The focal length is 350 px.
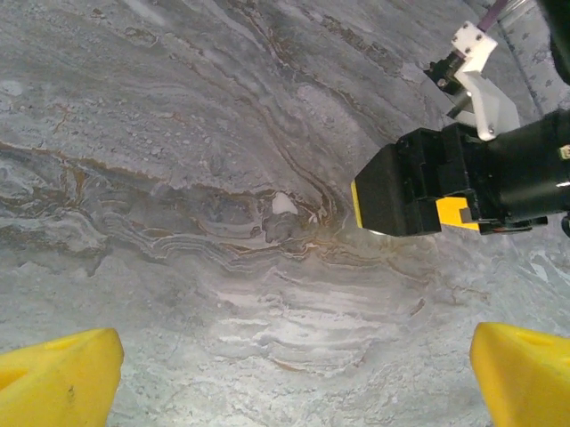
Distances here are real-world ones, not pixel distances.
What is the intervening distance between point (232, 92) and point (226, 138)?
4.5 centimetres

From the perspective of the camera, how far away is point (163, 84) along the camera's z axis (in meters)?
0.247

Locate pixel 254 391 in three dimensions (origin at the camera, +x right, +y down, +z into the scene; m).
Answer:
(-0.021, 0.106, 0.207)

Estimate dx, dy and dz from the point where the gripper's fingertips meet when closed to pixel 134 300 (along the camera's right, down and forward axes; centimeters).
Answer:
(-8.7, 1.2, 9.8)

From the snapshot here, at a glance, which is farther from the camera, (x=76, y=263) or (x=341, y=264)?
(x=341, y=264)

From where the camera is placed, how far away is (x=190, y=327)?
201mm

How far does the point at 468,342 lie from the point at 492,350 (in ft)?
0.898

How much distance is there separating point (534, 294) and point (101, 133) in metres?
0.468

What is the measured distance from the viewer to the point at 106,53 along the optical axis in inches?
9.17

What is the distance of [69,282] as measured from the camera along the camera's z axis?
0.585ft

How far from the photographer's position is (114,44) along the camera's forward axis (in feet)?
0.782

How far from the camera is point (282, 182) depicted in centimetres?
27.1

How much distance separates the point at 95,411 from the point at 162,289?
0.121 meters

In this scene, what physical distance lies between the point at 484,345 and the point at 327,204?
20.6cm

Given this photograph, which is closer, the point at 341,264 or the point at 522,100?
the point at 341,264

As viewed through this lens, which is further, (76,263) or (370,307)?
(370,307)

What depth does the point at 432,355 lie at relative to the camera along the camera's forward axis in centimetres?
28.9

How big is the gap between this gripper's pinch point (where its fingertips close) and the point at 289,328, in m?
0.145

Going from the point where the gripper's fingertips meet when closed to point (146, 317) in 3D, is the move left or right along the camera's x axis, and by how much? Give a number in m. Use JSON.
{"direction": "left", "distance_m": 0.080}

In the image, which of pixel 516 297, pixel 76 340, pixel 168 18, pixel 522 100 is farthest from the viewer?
pixel 522 100

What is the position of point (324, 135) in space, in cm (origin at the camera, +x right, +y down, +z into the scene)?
(3.2, -7.1, 31.4)

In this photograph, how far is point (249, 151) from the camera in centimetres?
26.6

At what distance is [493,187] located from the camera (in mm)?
203

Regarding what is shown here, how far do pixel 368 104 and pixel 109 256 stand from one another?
0.940 ft

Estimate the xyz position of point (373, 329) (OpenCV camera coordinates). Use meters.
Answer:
(0.065, 0.089, 0.267)

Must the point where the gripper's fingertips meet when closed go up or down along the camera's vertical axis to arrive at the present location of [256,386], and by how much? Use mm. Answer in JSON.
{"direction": "down", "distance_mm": 68}

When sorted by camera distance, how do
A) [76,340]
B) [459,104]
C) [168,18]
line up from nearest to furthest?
1. [76,340]
2. [459,104]
3. [168,18]
